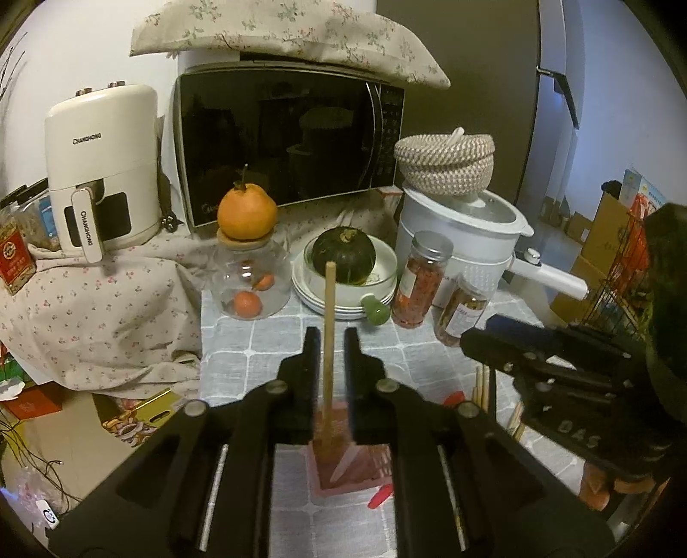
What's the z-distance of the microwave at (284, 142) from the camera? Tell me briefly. 38.1 cm from the camera.
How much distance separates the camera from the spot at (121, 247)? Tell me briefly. 34.2 cm.
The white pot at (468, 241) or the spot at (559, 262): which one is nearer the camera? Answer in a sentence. The white pot at (468, 241) is in front.
